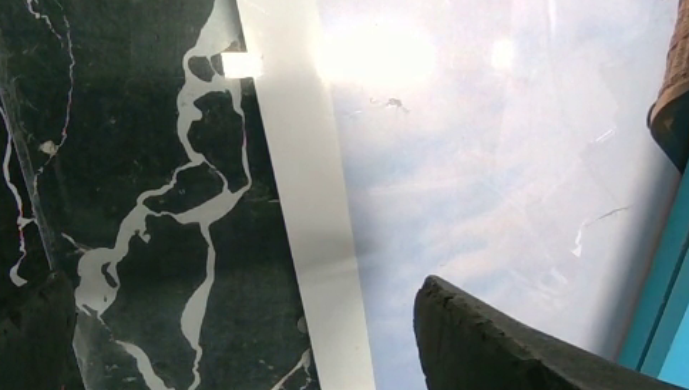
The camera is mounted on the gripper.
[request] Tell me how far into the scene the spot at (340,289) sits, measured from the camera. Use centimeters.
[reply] 17.4
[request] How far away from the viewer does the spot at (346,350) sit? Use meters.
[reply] 0.186
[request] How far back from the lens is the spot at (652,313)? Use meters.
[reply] 0.204
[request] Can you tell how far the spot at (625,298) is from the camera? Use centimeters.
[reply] 21.2
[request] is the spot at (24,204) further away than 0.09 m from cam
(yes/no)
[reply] yes
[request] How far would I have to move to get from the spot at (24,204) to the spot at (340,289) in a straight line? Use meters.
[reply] 0.087
